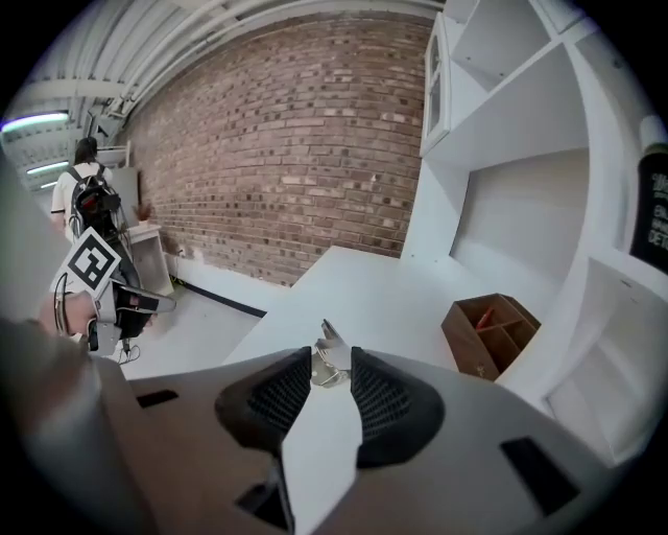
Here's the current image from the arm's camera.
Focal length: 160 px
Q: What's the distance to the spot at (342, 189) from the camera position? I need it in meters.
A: 0.80 meters
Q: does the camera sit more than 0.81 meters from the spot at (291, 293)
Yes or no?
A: No
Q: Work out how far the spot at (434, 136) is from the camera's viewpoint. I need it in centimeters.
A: 38 centimeters
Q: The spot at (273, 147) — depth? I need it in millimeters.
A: 772 millimeters
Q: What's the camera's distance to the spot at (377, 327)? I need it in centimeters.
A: 30 centimeters
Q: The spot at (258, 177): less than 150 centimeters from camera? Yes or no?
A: Yes
